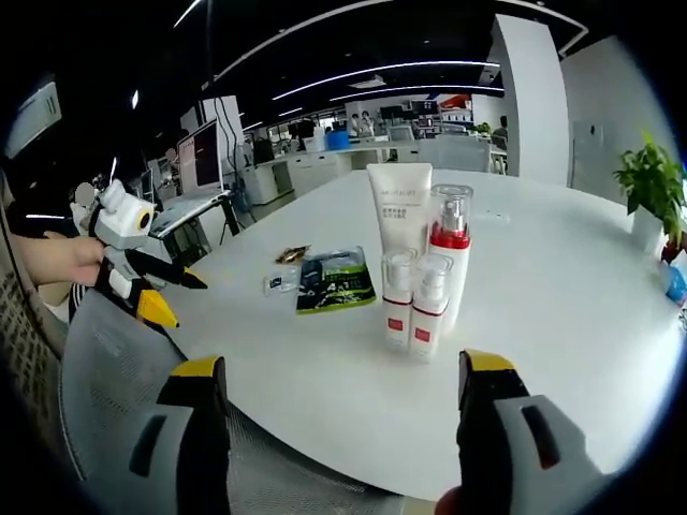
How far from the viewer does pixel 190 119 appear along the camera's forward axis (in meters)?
3.06

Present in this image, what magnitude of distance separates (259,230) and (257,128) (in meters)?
5.55

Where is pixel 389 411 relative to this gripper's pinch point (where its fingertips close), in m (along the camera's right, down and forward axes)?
(0.033, 0.089, 0.043)

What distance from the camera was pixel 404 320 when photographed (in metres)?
0.20

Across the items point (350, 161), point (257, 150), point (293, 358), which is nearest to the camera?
point (293, 358)

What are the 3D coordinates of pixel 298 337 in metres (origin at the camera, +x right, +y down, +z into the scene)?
(-0.055, 0.104, 0.272)

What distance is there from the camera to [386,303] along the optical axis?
7.70 inches

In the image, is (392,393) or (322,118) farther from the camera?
(322,118)

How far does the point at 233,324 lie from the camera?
0.31 meters

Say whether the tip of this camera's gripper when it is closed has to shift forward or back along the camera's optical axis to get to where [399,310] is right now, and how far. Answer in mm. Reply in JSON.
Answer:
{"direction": "forward", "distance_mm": 64}

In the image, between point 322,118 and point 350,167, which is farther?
point 322,118

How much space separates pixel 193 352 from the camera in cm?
26.1

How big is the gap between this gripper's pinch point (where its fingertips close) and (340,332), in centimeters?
14.7

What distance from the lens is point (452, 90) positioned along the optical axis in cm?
386.1

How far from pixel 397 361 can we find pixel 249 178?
3.82m

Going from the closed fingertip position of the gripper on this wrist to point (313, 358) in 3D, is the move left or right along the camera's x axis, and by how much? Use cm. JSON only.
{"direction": "left", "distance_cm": 4.3}

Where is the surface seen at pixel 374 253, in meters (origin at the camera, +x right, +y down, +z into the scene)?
(0.059, -0.005, 0.413)

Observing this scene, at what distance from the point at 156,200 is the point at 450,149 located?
1785mm

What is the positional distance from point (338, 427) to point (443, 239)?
0.20 m

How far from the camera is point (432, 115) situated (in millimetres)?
3787

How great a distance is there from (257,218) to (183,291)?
9.361 ft

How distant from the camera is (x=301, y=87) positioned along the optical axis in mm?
3986

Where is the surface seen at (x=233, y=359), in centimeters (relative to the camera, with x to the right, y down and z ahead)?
(-14.1, 13.5, 24.7)

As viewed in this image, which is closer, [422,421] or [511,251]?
[422,421]

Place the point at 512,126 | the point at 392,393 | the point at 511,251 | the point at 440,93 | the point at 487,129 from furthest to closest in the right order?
the point at 440,93 > the point at 487,129 > the point at 512,126 > the point at 511,251 > the point at 392,393

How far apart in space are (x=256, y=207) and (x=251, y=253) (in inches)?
134.13

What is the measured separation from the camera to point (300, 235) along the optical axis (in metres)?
0.54
